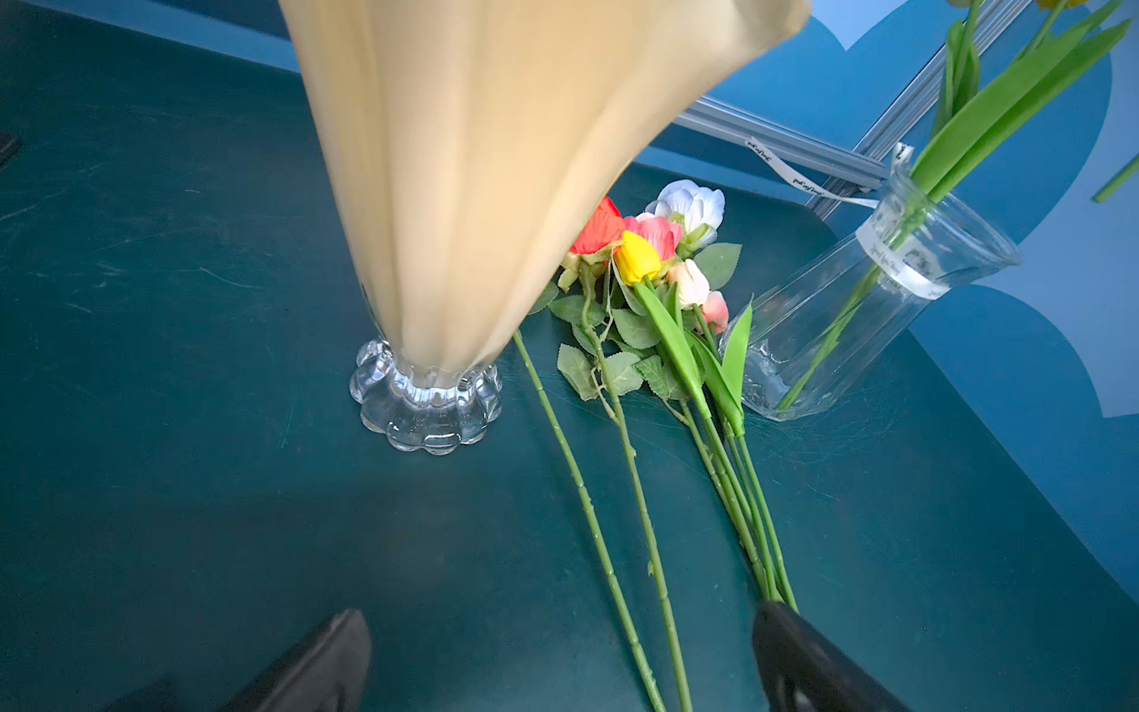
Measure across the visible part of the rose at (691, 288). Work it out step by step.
True span ~ 3.8 cm
Edge pixels: (680, 263), (698, 305)
Span in pixels = sqrt((698 - 680)**2 + (305 - 263)**2) = 46 px
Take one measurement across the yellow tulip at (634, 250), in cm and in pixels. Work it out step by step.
True span ~ 3.9 cm
Edge pixels: (627, 231), (644, 277)
Span in pixels = sqrt((644 - 627)**2 + (277 - 231)**2) = 49 px
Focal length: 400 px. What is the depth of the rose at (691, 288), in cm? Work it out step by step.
Distance = focal length * true span / span in pixels = 400 * 3.8 / 46 = 33.0 cm
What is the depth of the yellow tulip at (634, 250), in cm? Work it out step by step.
Distance = focal length * true span / span in pixels = 400 * 3.9 / 49 = 31.8 cm
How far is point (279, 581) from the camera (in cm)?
17.5
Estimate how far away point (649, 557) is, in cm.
24.5
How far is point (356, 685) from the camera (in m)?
0.08
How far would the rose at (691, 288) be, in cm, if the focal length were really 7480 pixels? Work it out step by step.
Distance = focal length * true span / span in pixels = 7480 * 3.8 / 46 = 617.9 cm
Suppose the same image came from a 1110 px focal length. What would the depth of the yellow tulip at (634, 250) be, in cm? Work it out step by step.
Distance = focal length * true span / span in pixels = 1110 * 3.9 / 49 = 88.3 cm
